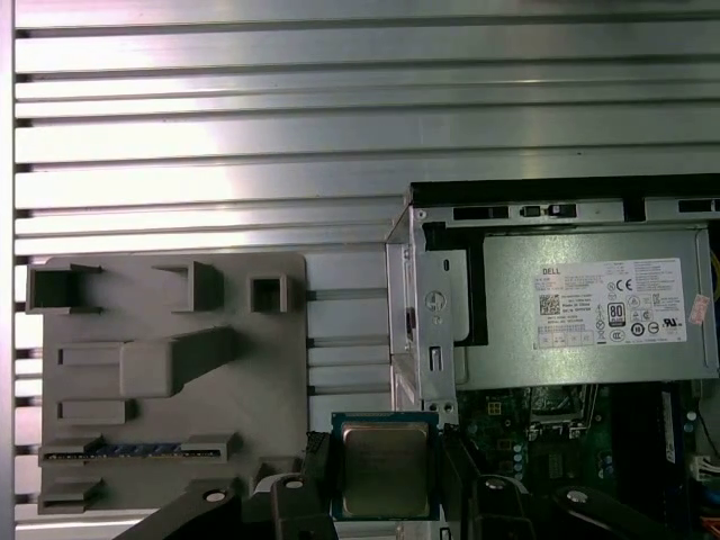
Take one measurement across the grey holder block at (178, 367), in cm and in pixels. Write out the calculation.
True size ≈ 2.9 cm
Edge pixels: (174, 337), (182, 387)
Apparent size = sqrt((182 - 174)^2 + (387 - 337)^2) = 51 px
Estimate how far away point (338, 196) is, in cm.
38.4
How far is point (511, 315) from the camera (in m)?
0.222
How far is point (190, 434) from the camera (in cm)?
36.5
